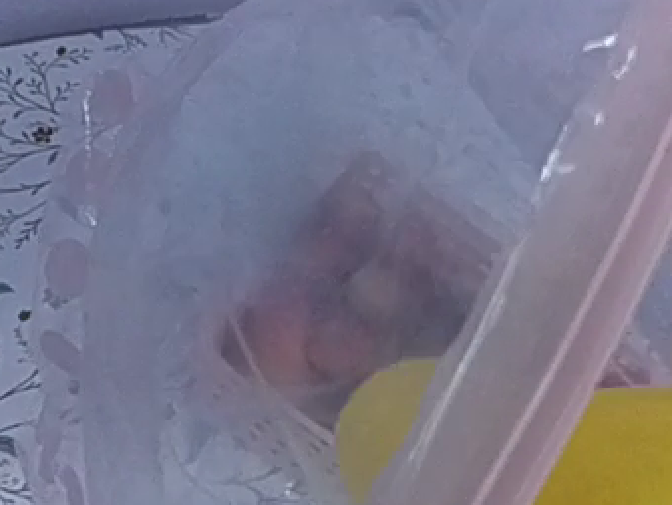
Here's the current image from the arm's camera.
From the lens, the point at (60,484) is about 33.6 cm away.
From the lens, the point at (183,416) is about 27.5 cm away.
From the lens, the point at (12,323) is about 37.8 cm away.
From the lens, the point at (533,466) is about 7.0 cm away.
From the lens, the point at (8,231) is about 40.9 cm away.
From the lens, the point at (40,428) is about 35.0 cm away.
